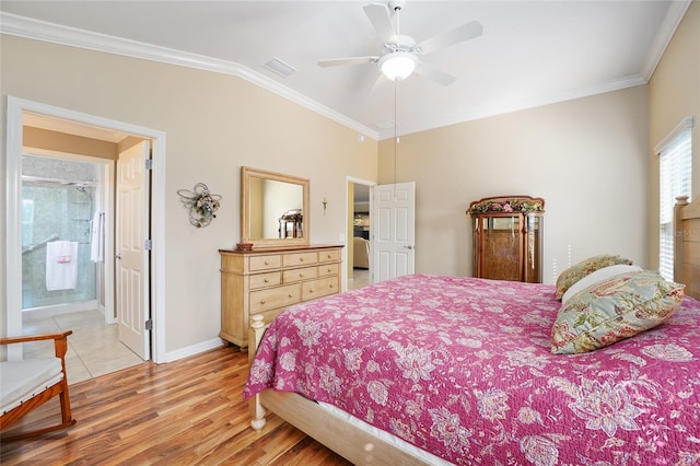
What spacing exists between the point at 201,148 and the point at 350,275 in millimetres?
4642

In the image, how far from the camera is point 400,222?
4.83 meters

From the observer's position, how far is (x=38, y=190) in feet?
14.4

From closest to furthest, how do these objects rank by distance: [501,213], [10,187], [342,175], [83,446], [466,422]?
[466,422], [83,446], [10,187], [501,213], [342,175]

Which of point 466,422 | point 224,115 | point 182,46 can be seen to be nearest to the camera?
point 466,422

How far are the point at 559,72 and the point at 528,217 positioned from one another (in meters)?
1.60

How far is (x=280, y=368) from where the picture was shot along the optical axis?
161 centimetres

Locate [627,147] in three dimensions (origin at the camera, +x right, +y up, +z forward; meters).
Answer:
(3.12, 0.97, 3.33)

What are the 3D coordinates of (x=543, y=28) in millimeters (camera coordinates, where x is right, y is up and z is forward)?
(1586, 1676, 2428)

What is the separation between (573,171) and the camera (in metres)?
3.62

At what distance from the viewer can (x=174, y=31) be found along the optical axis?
2430 mm

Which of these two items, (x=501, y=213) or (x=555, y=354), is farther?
(x=501, y=213)

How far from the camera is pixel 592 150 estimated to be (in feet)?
11.5

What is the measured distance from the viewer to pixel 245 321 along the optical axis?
287cm

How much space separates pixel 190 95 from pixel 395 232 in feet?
10.9

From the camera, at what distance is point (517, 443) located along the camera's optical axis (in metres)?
0.95

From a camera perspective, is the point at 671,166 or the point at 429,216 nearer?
the point at 671,166

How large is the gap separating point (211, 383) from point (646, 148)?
4.93 meters

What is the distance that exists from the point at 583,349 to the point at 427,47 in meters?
2.05

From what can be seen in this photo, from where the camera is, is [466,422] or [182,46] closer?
[466,422]

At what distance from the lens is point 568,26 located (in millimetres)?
2404

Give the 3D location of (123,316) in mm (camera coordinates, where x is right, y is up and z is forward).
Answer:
(-2427, -895, 3160)

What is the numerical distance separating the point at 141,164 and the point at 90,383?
190cm
